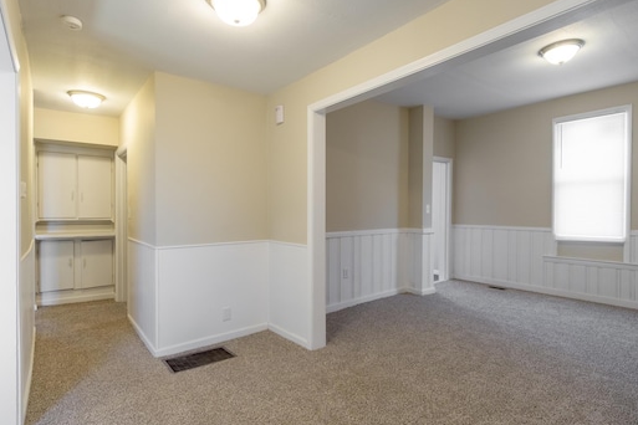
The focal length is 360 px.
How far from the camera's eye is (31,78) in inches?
133

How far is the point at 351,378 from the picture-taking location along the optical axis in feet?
8.56

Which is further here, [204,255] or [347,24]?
[204,255]

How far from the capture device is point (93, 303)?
190 inches

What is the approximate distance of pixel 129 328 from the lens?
12.5ft

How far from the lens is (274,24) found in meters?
2.41

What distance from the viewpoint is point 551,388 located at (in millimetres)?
2403

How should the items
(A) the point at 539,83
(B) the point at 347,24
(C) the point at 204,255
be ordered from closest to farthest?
(B) the point at 347,24 → (C) the point at 204,255 → (A) the point at 539,83

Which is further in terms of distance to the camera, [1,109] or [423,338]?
[423,338]

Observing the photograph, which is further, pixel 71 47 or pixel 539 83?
pixel 539 83

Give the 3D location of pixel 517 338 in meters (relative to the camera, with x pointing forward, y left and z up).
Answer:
(3.33, -1.87, -1.18)

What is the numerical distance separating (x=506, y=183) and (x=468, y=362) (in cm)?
360

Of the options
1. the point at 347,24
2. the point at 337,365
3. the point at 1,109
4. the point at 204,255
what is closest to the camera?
the point at 1,109

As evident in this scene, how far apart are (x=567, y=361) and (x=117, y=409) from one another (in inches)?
130

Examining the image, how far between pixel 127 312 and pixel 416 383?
11.2 ft

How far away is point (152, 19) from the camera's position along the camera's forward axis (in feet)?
7.71

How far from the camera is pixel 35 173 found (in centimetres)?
462

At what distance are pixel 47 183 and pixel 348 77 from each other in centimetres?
426

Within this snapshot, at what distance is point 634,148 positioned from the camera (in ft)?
14.0

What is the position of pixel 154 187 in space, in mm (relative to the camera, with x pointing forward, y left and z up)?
(3168, 1411, 217)

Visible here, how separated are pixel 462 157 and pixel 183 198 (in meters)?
4.71

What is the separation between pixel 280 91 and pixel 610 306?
15.4 ft

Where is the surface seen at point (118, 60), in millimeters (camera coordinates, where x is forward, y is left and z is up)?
(2987, 1609, 1225)
